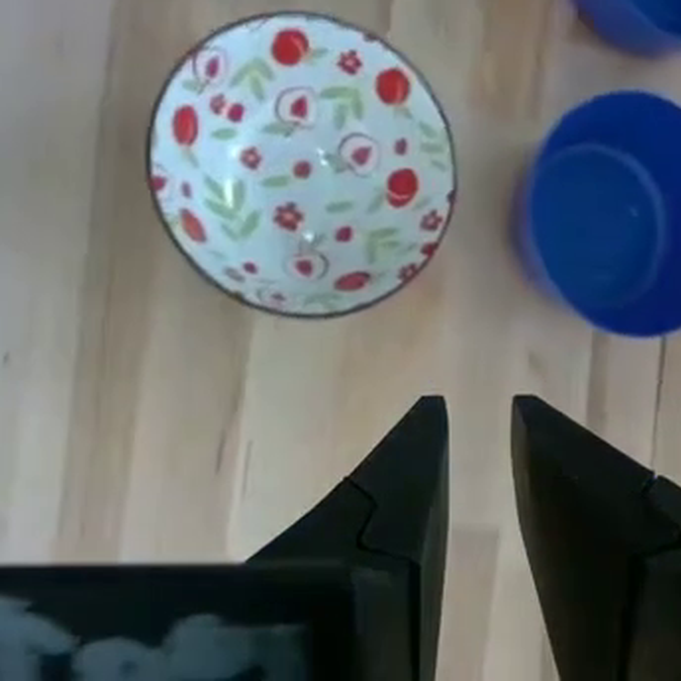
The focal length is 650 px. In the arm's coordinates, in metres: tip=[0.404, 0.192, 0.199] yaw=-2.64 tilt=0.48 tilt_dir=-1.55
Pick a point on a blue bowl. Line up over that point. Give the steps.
Blue bowl: at (630, 210)
Spot straight below the gripper: (351, 390)
Error right in the picture ≈ 0.155 m
Error up in the picture ≈ 0.099 m
Picture right, in the arm's axes = (cos(yaw), sin(yaw)) = (cos(-2.64), sin(-2.64)) = (-0.877, -0.481)
Picture up, in the arm's axes = (-sin(yaw), cos(yaw)) = (0.481, -0.877)
Move = error right × picture right + error up × picture up = 0.155 × (-0.877, -0.481) + 0.099 × (0.481, -0.877) = (-0.088, -0.161) m
Target = tip + move = (0.404, 0.192) + (-0.088, -0.161) = (0.316, 0.031) m
Length of the move = √((-0.088)² + (-0.161)²) = 0.183 m
Lined up before the move (within 0.02 m)? 0.183 ≥ 0.02, so no
